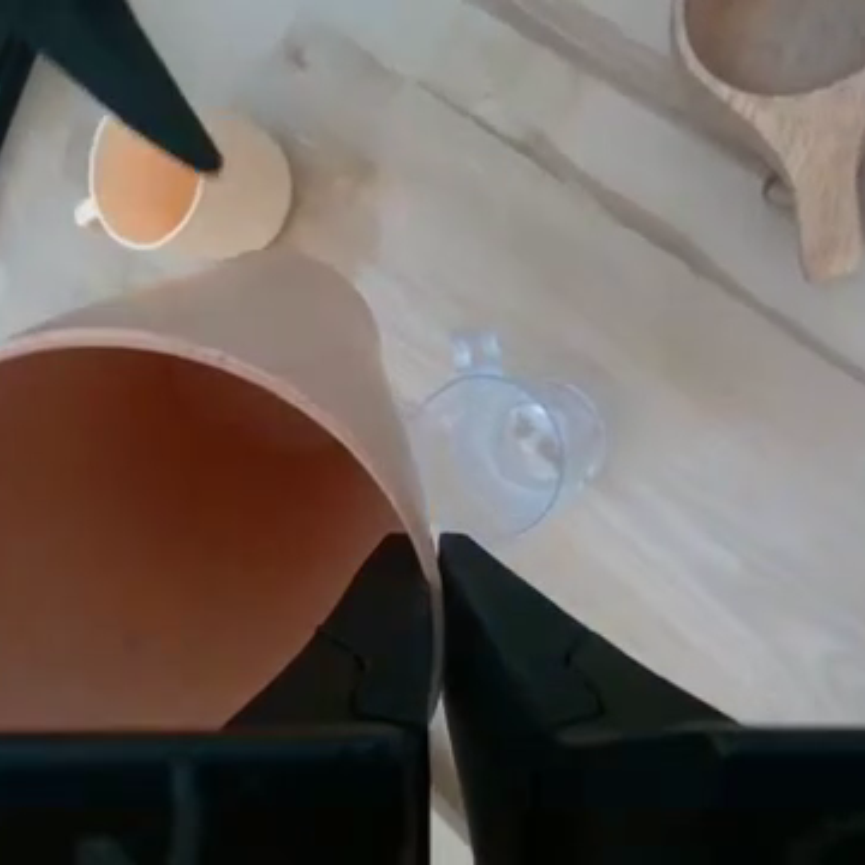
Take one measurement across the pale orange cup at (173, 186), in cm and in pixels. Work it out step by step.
Physical size ≈ 11.3 cm
Edges: (87, 186), (289, 186)
Size in pixels = 289 − 87 = 202 px
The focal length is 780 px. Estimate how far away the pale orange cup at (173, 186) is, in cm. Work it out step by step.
Depth = focal length × physical size ÷ size in pixels = 780 × 11.3 ÷ 202 = 43.6 cm
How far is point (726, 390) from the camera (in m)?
0.356
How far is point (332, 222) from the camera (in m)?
0.458
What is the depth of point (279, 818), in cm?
3.6
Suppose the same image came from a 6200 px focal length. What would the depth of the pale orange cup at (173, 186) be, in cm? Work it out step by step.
Depth = focal length × physical size ÷ size in pixels = 6200 × 11.3 ÷ 202 = 346.8 cm
